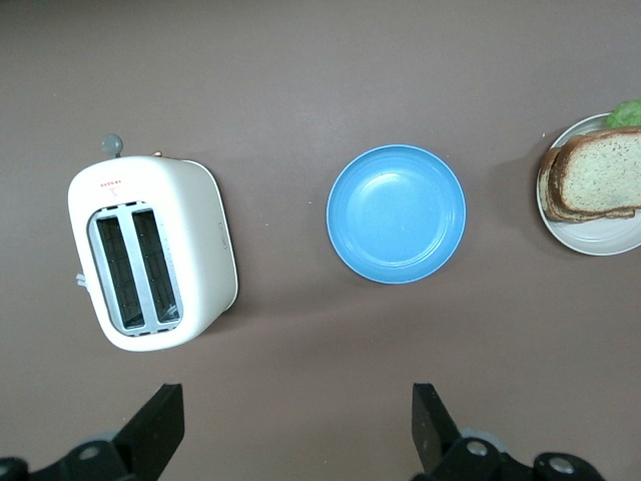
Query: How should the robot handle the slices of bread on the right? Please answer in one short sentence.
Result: The robot should grip the bread gently to avoid crushing or tearing it.
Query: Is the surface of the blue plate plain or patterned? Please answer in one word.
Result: Plain
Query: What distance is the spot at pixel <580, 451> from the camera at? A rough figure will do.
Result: 62 cm
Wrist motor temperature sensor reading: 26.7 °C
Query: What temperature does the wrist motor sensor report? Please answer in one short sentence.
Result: The wrist motor sensor reports a temperature of 26.7 °C.
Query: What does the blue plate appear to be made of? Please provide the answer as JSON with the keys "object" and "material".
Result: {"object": "blue plate", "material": "plastic"}
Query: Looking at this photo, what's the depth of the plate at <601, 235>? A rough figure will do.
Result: 57 cm
